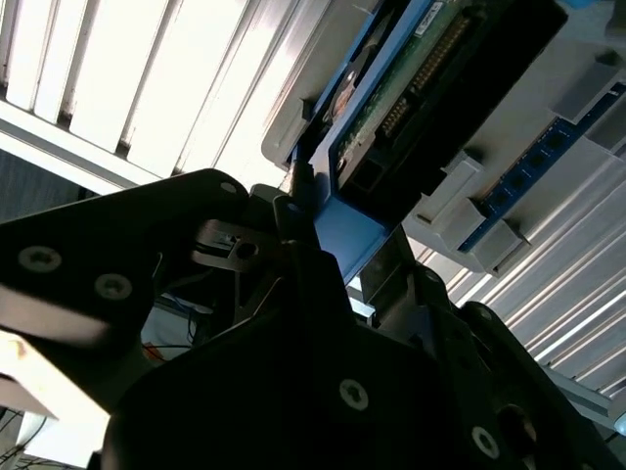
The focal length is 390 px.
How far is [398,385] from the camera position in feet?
0.247

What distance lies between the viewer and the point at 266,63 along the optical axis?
23.7 centimetres

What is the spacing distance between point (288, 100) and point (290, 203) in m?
0.147

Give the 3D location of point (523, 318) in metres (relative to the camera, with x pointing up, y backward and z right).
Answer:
(-0.079, -0.351, 0.194)

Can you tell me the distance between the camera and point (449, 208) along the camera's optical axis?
277mm

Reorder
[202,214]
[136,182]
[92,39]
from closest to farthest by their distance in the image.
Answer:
[202,214], [92,39], [136,182]

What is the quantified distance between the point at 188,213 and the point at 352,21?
17.9 centimetres

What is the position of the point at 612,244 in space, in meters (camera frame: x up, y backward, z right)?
(-0.009, -0.308, 0.242)

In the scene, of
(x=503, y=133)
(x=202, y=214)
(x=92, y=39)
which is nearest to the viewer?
(x=202, y=214)

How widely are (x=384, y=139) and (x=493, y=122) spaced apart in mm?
179

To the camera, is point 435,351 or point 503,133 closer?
point 435,351

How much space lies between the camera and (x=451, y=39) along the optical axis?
0.095 metres

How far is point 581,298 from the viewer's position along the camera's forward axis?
0.338 metres

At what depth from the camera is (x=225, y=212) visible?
104 mm

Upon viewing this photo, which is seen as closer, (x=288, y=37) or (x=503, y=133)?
(x=288, y=37)

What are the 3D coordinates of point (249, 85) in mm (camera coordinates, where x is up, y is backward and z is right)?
(93, -244, -39)

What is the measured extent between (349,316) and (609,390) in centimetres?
46.8

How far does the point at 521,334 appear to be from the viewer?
36.2 centimetres

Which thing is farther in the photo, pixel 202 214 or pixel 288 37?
pixel 288 37

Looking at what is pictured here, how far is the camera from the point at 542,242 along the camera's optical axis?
30.6 cm

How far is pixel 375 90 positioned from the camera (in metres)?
0.132

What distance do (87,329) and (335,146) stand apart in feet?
0.337

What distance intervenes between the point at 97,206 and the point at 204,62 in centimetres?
18.3
